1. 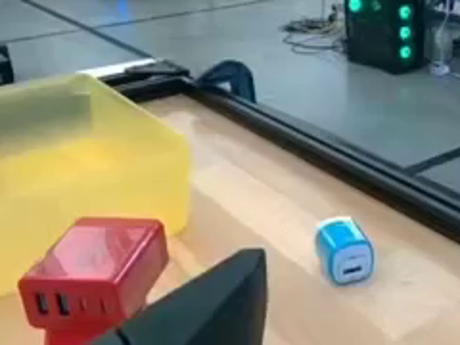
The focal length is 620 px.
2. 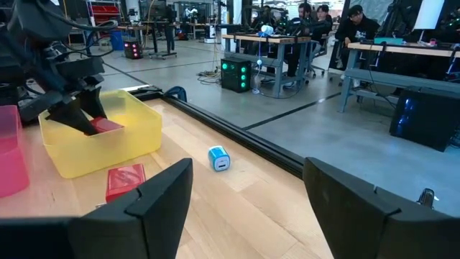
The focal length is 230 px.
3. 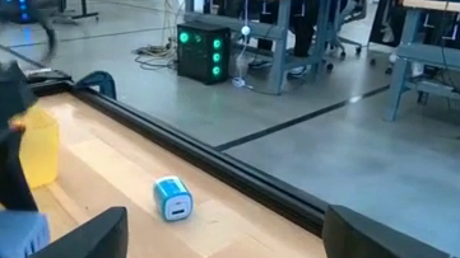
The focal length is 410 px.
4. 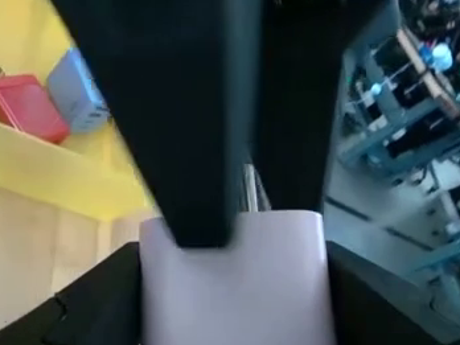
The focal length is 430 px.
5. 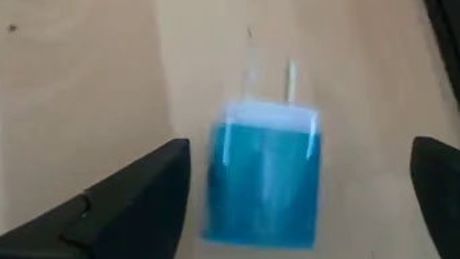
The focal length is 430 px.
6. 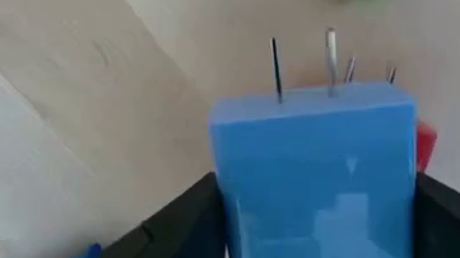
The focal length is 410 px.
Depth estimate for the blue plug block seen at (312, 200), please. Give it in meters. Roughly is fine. 0.1
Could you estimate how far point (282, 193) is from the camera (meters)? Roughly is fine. 0.1
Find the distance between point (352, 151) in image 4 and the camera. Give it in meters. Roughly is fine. 3.3
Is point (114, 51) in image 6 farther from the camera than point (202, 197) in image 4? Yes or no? yes
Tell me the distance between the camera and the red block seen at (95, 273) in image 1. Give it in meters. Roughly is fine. 0.3
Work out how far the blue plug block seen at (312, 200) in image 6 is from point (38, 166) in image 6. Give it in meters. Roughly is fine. 0.1
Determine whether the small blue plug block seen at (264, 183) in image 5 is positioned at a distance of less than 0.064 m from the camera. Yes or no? no
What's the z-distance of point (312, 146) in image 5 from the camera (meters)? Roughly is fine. 0.1
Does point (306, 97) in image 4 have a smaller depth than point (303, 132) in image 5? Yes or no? no
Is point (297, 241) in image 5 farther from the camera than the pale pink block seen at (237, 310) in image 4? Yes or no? yes
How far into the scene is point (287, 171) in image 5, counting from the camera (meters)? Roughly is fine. 0.1
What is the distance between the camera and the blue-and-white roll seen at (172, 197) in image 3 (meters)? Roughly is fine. 0.4
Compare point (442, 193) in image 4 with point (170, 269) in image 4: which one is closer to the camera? point (170, 269) in image 4
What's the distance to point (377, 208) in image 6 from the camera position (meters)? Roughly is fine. 0.1
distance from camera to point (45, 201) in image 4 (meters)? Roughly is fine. 0.3
